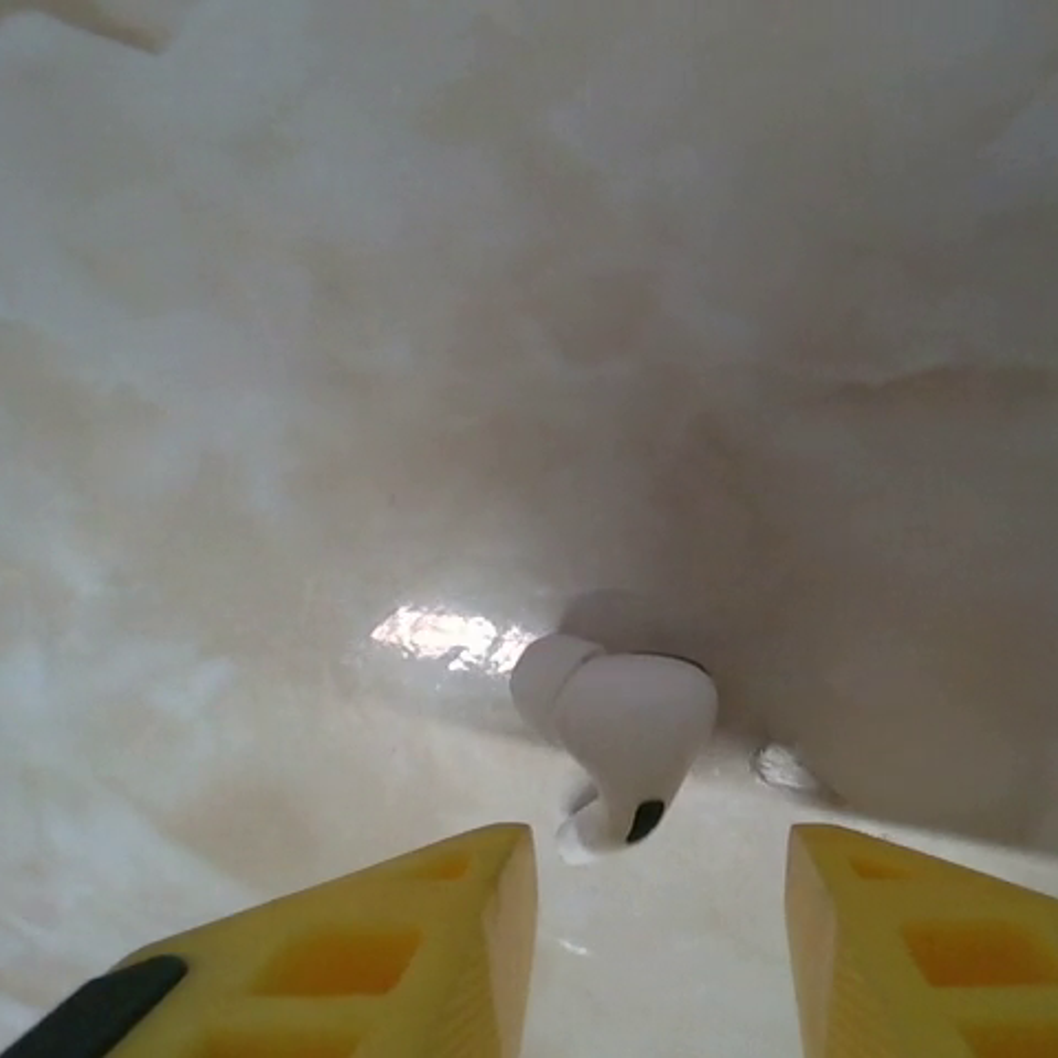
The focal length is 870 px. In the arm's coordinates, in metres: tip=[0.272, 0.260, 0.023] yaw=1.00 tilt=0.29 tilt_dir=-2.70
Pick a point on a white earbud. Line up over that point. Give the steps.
White earbud: at (629, 715)
Going straight down, the gripper lands at: (685, 805)
Offset right in the image ≈ -0.006 m
Offset up in the image ≈ 0.014 m
Image right, in the arm's axes = (cos(yaw), sin(yaw)) = (cos(1.00), sin(1.00)) = (0.540, 0.841)
Image up, in the arm's axes = (-sin(yaw), cos(yaw)) = (-0.841, 0.540)
Move = offset right × image right + offset up × image up = -0.006 × (0.540, 0.841) + 0.014 × (-0.841, 0.540) = (-0.015, 0.003) m
Target = tip + move = (0.272, 0.260) + (-0.015, 0.003) = (0.257, 0.263) m
Length of the move = √((-0.015)² + 0.003²) = 0.015 m
Lined up already (within 0.02 m)? 0.015 < 0.02, so yes
